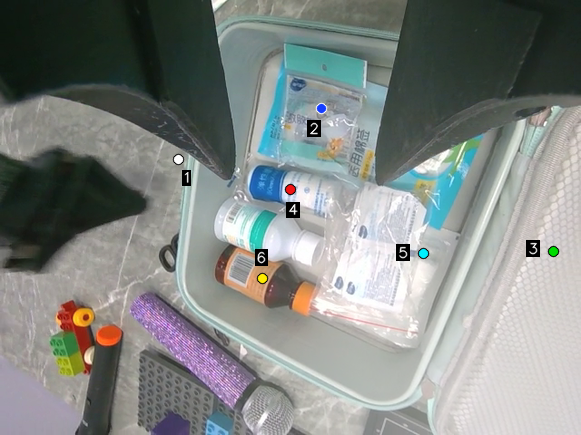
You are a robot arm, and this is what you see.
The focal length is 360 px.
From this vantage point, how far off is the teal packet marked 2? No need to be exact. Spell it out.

two hundred seventy-nine millimetres

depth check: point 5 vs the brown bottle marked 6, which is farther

the brown bottle marked 6

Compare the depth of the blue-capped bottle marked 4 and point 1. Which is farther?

point 1

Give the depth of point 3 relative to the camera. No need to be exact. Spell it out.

one hundred eighty-nine millimetres

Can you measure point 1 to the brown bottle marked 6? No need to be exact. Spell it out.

one hundred eighty millimetres

